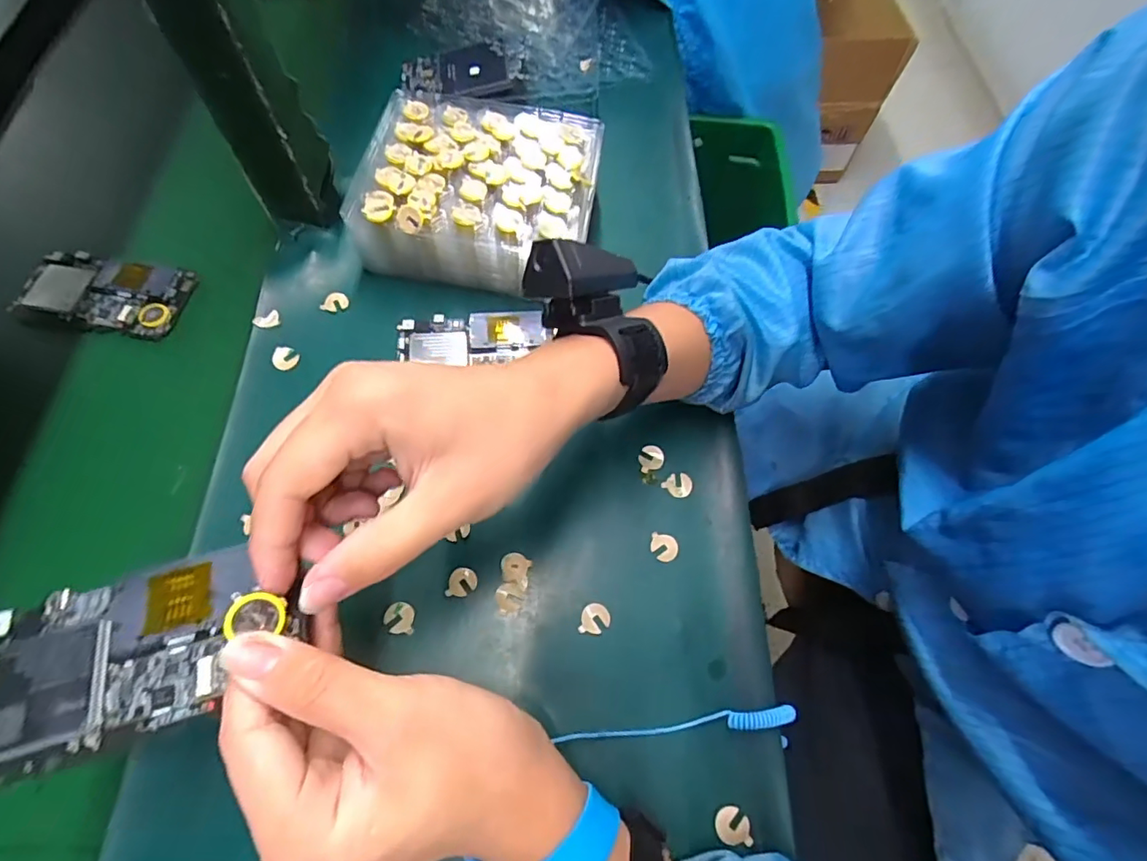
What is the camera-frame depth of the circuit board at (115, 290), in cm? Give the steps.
Edge pixels: (23, 284), (185, 307)
Actual span across the line of sight ≈ 12.9 cm
Apparent span = √((185 - 23)² + (307 - 284)²) = 164 px
Focal length ≈ 540 px
Depth = focal length × actual span / apparent span = 540 × 12.9 / 164 = 42.5 cm
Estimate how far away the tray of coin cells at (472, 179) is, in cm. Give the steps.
Edge pixels: (354, 174), (592, 212)
Actual span across the line of sight ≈ 19.3 cm
Apparent span = √((592 - 354)² + (212 - 174)²) = 241 px
Depth = focal length × actual span / apparent span = 540 × 19.3 / 241 = 43.2 cm
